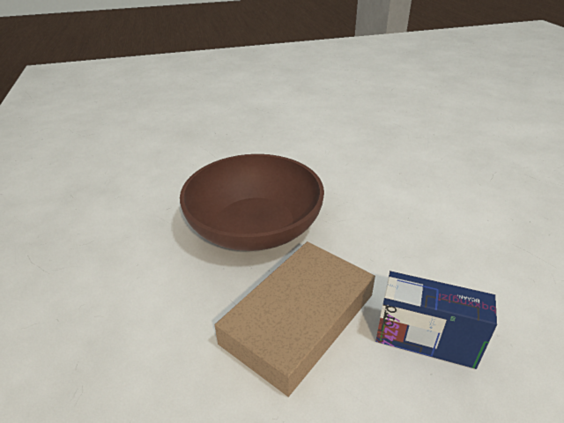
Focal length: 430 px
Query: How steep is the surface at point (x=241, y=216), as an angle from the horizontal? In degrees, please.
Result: approximately 0°
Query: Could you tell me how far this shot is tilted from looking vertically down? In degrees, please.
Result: approximately 52°
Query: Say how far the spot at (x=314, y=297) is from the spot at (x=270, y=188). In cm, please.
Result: approximately 16.6 centimeters
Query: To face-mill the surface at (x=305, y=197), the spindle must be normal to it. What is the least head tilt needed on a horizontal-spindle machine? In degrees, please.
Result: approximately 40°
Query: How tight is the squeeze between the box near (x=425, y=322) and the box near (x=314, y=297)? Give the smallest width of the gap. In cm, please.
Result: approximately 1.5 centimeters
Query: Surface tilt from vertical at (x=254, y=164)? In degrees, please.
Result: approximately 16°
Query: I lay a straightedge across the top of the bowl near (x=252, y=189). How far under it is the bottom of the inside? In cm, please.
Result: approximately 3.7 centimeters
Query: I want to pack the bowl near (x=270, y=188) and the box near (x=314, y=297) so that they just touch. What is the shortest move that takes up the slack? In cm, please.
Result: approximately 0.9 centimeters
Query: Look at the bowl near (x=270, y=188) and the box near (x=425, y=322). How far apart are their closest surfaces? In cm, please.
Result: approximately 8.7 centimeters
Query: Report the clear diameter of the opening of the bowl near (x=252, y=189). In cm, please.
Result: approximately 12.6 centimeters
